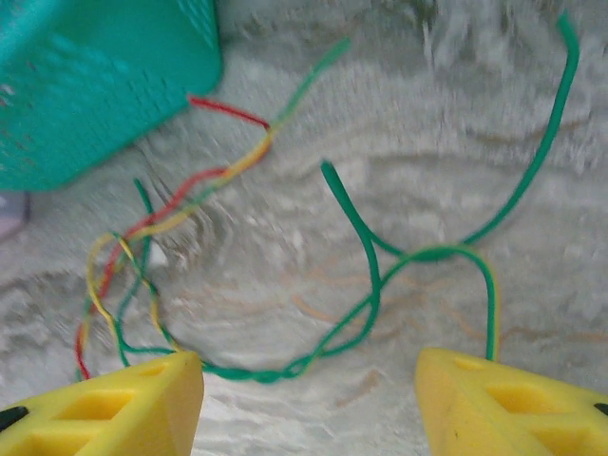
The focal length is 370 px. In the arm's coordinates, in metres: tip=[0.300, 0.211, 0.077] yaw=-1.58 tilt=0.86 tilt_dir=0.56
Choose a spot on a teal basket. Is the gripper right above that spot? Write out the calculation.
Teal basket: pixel (96, 71)
Where the gripper would land: (395, 350)
Error right in the picture ≈ -0.108 m
Error up in the picture ≈ 0.126 m
Picture right, in the arm's axes = (cos(yaw), sin(yaw)) = (cos(-1.58), sin(-1.58)) = (-0.009, -1.000)
Picture up, in the arm's axes = (-sin(yaw), cos(yaw)) = (1.000, -0.009)
Move = error right × picture right + error up × picture up = -0.108 × (-0.009, -1.000) + 0.126 × (1.000, -0.009) = (0.127, 0.107) m
Target = tip + move = (0.300, 0.211) + (0.127, 0.107) = (0.427, 0.318) m
Length of the move = √(0.127² + 0.107²) = 0.166 m
Lined up (within 0.02 m)? 0.166 ≥ 0.02, so no
